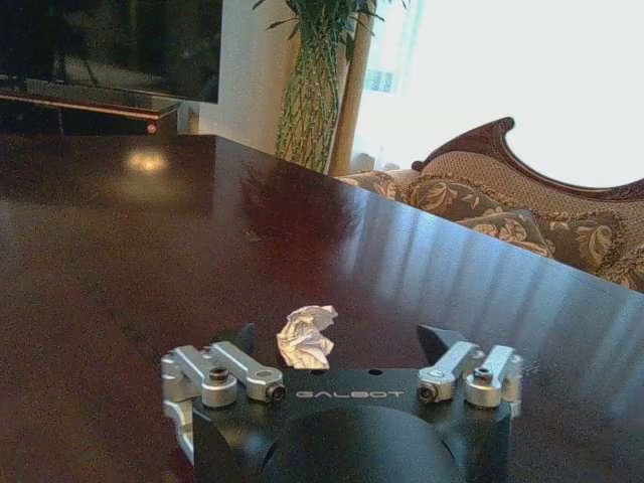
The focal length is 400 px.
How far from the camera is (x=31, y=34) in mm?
1864

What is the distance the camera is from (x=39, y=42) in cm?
188.6

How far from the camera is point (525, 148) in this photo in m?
1.636

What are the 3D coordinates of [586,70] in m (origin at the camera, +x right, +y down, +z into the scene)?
(1.241, -0.805, 1.802)

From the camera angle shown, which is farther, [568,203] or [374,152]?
[374,152]

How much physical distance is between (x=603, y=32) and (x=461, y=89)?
2.140ft

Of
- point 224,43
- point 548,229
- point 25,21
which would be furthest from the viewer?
point 224,43

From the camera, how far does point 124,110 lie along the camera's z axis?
6.779 ft

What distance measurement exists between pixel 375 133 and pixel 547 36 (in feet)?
3.522

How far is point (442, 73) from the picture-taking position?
2243mm

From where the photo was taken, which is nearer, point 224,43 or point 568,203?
point 568,203

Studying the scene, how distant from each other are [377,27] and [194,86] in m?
1.188

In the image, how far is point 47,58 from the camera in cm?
192.4

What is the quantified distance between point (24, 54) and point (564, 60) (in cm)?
259.0

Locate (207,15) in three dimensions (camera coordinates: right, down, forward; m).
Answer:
(-0.573, -1.197, 2.036)

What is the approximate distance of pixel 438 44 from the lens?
2.227m

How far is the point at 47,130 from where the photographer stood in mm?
2039

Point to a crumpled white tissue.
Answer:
(307,335)
